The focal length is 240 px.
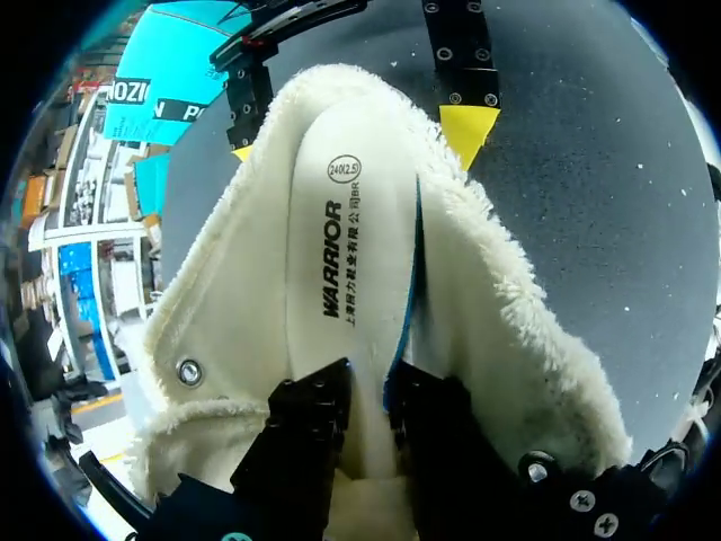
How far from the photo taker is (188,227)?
0.735ft

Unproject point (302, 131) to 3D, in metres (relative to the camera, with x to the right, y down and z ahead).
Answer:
(-0.029, -0.066, 0.090)

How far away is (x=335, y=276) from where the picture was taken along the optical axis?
96mm

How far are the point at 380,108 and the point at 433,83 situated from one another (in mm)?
46

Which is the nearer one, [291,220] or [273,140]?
[273,140]

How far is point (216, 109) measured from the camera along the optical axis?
0.599 ft

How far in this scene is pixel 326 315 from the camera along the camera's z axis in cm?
9.9

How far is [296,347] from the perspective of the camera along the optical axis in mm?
105

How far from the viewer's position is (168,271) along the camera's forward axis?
0.947 ft

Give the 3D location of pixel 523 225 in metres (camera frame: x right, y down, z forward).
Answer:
(0.065, -0.022, 0.083)

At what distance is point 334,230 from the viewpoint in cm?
9.3

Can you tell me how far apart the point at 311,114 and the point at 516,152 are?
0.09 metres

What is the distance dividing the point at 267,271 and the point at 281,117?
0.211 ft

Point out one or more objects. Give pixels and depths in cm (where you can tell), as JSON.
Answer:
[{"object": "insole", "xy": [338, 215], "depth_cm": 9.1}, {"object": "shoe", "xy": [507, 337]}]

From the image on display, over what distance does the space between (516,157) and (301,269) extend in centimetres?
10.7

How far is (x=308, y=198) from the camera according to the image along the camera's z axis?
0.308ft
